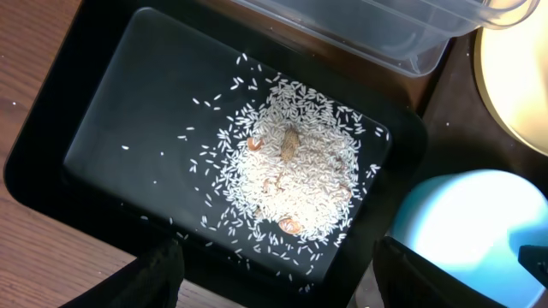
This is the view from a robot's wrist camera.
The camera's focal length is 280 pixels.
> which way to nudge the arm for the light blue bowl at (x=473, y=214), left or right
Right
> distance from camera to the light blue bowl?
8.1 inches
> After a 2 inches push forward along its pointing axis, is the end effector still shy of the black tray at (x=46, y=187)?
Yes
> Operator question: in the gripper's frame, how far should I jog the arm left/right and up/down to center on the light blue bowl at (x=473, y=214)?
Right by 5.8 inches, then down by 2.3 inches
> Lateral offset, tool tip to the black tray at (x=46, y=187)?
Left by 7.3 inches
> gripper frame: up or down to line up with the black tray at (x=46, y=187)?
Down
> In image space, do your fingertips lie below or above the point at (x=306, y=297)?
Above
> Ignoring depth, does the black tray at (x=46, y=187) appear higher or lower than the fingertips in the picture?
Higher
